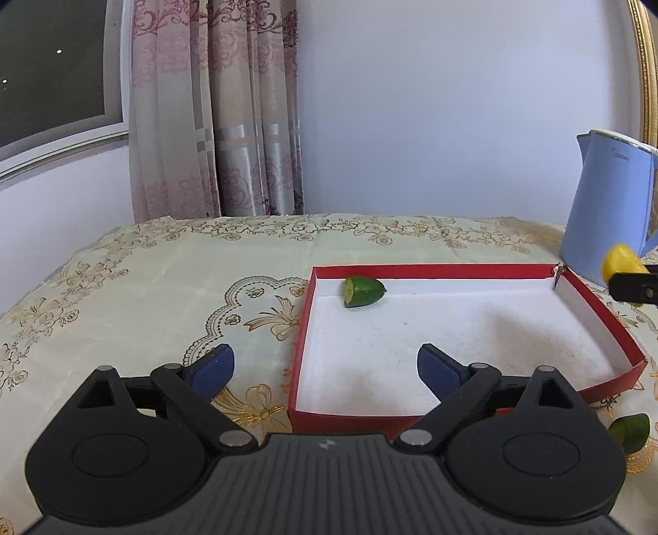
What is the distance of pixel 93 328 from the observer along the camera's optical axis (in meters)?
0.280

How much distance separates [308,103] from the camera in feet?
3.631

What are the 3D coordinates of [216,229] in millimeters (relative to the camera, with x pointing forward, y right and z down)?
(528, -199, -81)

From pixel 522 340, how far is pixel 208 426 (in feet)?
0.953

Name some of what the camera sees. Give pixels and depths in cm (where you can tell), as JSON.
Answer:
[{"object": "long pink curtain", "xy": [214, 124], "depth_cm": 75.4}, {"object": "plain wall", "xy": [432, 103], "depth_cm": 90.3}, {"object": "window", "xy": [54, 70]}, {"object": "table", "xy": [144, 280], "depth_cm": 37.6}]

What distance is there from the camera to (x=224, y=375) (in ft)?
0.407

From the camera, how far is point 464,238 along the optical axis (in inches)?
18.63

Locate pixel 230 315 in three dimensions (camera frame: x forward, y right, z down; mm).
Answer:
(310, -100, 43)

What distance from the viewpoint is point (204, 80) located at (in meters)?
0.665

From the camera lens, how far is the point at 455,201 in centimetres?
103.1

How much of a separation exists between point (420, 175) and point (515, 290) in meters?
0.828

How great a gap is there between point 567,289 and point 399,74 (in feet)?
3.104

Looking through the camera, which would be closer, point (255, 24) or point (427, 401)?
point (427, 401)

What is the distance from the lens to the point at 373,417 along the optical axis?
0.526ft

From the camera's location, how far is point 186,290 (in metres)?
0.353

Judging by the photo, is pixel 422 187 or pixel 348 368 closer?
pixel 348 368

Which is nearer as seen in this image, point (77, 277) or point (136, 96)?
point (77, 277)

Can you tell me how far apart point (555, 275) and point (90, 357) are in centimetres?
54.8
